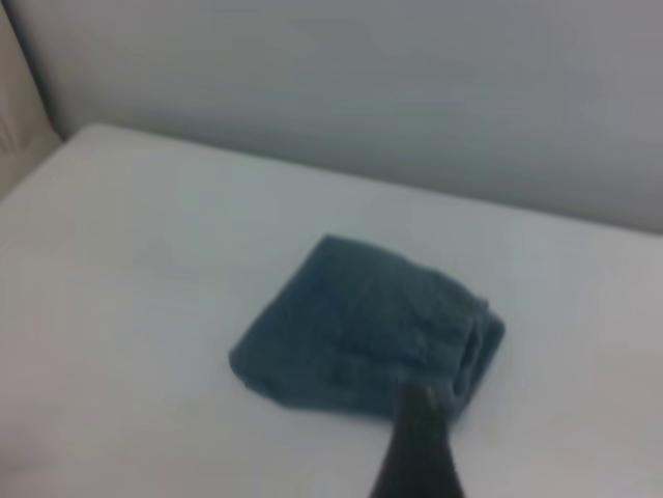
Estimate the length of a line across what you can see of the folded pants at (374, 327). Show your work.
Physical span ≈ 19.7 cm
Edge pixels: (333, 411), (408, 260)
Span in pixels = √((408 − 333)² + (411 − 260)²) = 169 px
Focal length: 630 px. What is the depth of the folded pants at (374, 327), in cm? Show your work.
Depth = focal length × physical span ÷ span in pixels = 630 × 19.7 ÷ 169 = 73.4 cm
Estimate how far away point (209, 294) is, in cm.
81.5
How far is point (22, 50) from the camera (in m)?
1.157
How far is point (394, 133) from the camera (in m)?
0.962
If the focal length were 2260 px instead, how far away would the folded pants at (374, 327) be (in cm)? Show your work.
Depth = focal length × physical span ÷ span in pixels = 2260 × 19.7 ÷ 169 = 263.4 cm
